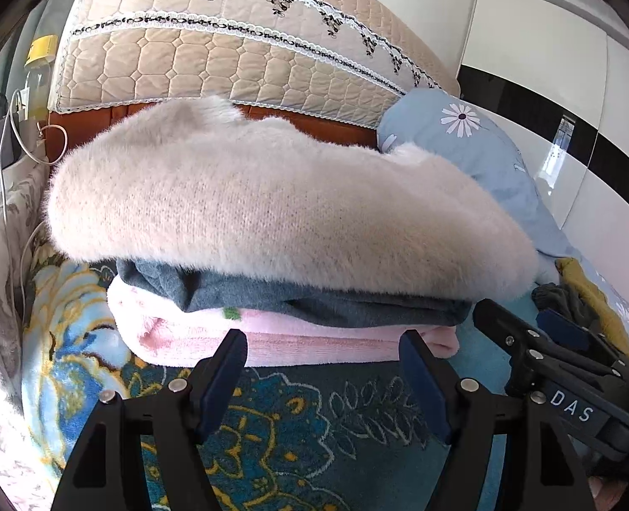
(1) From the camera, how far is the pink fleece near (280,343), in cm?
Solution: The camera is 16.5 centimeters from the pink fleece near (280,343).
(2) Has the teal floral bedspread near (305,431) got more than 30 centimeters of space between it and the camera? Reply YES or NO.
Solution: NO
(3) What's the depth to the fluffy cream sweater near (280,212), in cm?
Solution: It's about 10.3 centimeters away.
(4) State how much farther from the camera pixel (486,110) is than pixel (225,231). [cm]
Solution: Just about 120.2 centimeters.
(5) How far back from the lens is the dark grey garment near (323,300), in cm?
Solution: The camera is 15.4 centimeters from the dark grey garment near (323,300).
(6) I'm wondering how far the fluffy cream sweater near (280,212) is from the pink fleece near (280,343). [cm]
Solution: My estimate is 9.8 centimeters.
